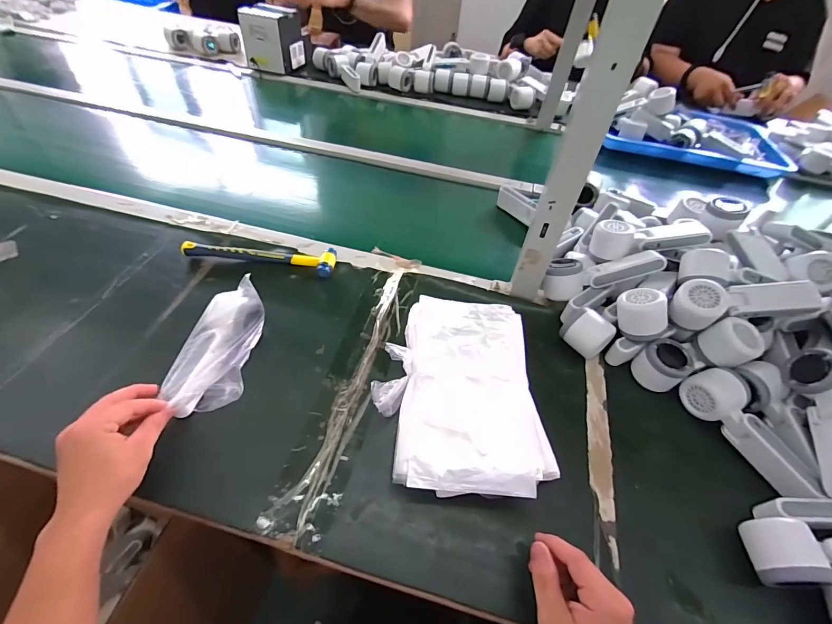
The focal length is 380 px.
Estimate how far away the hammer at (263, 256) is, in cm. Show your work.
Edges: (183, 254), (337, 262)
True size parallel to the image plane ≈ 25.4 cm
Apparent size = sqrt((337 - 183)^2 + (262 - 254)^2) = 154 px
Distance = focal length * true size / apparent size = 380 * 25.4 / 154 = 62.7 cm
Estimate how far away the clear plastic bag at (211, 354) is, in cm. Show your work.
Edges: (252, 283), (175, 417)
True size parallel to the image plane ≈ 19.7 cm
Apparent size = sqrt((252 - 175)^2 + (417 - 283)^2) = 155 px
Distance = focal length * true size / apparent size = 380 * 19.7 / 155 = 48.3 cm
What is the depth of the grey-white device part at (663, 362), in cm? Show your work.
Edges: (640, 386), (689, 345)
True size parallel to the image plane ≈ 8.7 cm
Apparent size = sqrt((689 - 640)^2 + (386 - 345)^2) = 64 px
Distance = focal length * true size / apparent size = 380 * 8.7 / 64 = 51.7 cm
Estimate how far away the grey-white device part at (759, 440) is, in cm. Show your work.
Edges: (690, 376), (822, 496)
True size parallel to the image plane ≈ 21.4 cm
Apparent size = sqrt((822 - 690)^2 + (496 - 376)^2) = 178 px
Distance = focal length * true size / apparent size = 380 * 21.4 / 178 = 45.7 cm
